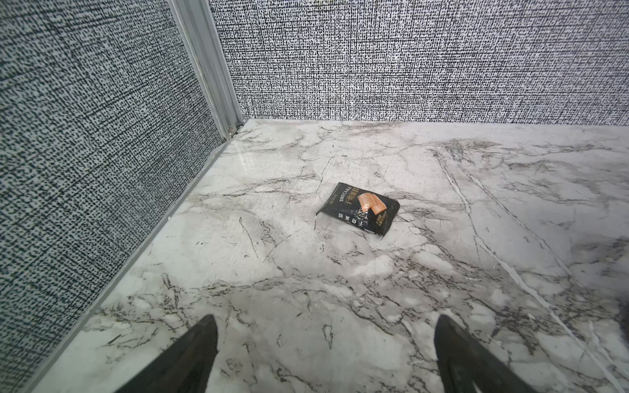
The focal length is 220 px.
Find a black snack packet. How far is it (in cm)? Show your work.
Location: (357, 210)
Edges: (329, 196), (392, 219)
Apparent size = sqrt((392 - 329)^2 + (219 - 196)^2) = 67 px
Physical size: about 7.0 cm
Distance = focal length * physical size / apparent size = 220 * 7.0 / 67 = 23.0 cm
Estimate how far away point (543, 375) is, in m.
0.147
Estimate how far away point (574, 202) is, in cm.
24.5
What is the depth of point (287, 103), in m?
0.435
